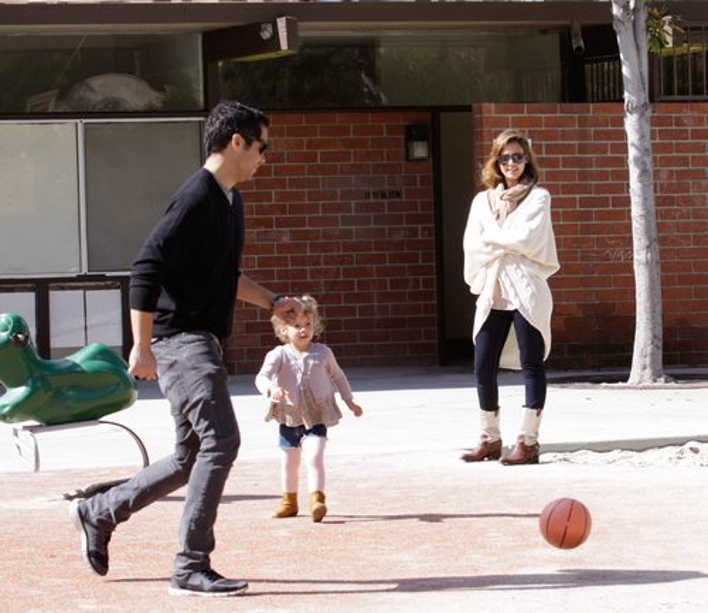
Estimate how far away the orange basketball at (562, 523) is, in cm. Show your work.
Opposite edges: (538, 523), (591, 523)
Physical span ~ 22.6 cm
Span in the image = 591 - 538 = 53 px
Focal length ~ 1890 px
Depth = focal length * physical span / span in the image = 1890 * 22.6 / 53 = 805.9 cm
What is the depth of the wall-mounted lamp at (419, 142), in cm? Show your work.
Opposite edges: (417, 123), (417, 161)
Physical span ~ 39.1 cm
Span in the image = 161 - 123 = 38 px
Depth = focal length * physical span / span in the image = 1890 * 39.1 / 38 = 1944.7 cm
